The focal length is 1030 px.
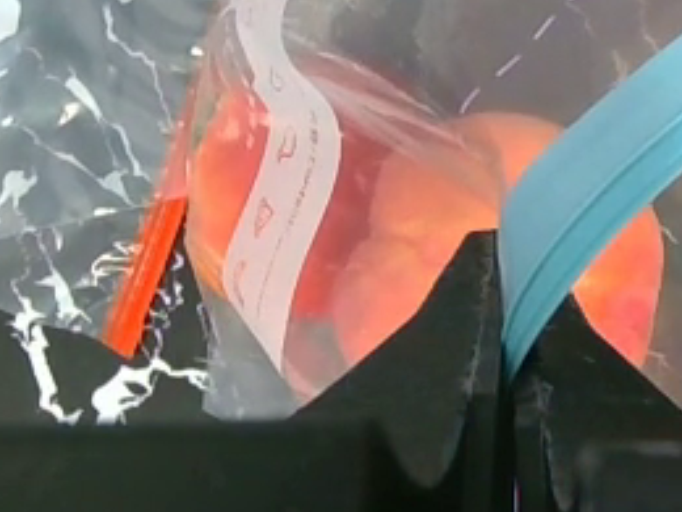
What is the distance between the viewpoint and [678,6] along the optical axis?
29.0cm

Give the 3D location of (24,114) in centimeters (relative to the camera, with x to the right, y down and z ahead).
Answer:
(-10.4, -4.9, 36.2)

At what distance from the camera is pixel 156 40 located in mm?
348

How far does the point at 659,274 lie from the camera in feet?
1.047

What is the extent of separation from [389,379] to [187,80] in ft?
0.875

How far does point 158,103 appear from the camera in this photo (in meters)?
0.352

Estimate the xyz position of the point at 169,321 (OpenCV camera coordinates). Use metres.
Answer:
(-0.056, 0.021, 0.364)

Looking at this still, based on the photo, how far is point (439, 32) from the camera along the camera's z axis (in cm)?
31.8

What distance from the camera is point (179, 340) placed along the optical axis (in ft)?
1.196

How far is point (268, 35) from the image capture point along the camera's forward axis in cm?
32.6

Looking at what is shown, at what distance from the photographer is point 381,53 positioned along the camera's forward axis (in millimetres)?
320

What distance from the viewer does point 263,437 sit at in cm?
3.7

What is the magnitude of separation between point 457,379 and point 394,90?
8.89 inches

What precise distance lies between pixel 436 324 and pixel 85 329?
277 millimetres

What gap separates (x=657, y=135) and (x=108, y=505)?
0.076 m

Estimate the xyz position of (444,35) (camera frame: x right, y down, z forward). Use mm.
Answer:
(32, -69, 317)
